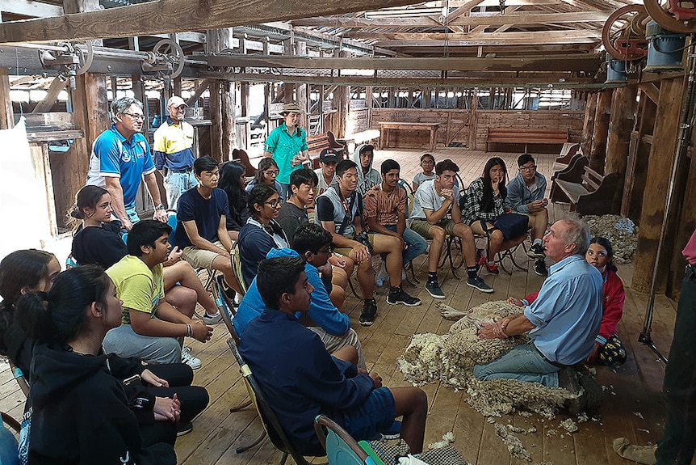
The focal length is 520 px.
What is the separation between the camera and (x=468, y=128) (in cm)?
1628

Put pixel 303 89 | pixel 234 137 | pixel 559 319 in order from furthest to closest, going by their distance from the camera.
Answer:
1. pixel 303 89
2. pixel 234 137
3. pixel 559 319

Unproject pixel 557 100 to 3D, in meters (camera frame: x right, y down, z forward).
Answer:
(7.19, -4.52, 17.92)

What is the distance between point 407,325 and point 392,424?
190cm

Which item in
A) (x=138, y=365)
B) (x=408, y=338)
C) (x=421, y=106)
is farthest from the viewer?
(x=421, y=106)

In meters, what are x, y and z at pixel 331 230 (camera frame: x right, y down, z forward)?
(-0.13, -0.02, 4.15)

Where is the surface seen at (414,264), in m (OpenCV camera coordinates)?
(0.69, 0.33, 5.44)

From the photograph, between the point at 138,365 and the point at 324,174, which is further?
the point at 324,174

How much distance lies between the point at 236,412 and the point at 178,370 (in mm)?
615

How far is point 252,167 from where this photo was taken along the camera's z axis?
24.5 feet

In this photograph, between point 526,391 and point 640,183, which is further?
point 640,183

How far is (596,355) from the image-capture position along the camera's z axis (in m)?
3.30

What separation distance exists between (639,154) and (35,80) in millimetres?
7121

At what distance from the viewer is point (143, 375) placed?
2146 millimetres

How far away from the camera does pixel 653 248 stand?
14.9 feet

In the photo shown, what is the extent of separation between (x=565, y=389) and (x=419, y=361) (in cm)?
87

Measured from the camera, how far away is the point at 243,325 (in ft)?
8.41

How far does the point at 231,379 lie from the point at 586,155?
8.31m

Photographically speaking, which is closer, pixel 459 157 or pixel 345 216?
pixel 345 216

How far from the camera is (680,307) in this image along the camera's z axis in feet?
7.24

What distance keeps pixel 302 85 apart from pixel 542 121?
8.55 metres

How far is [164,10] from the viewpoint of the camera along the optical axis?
8.63ft

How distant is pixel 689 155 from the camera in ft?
14.4
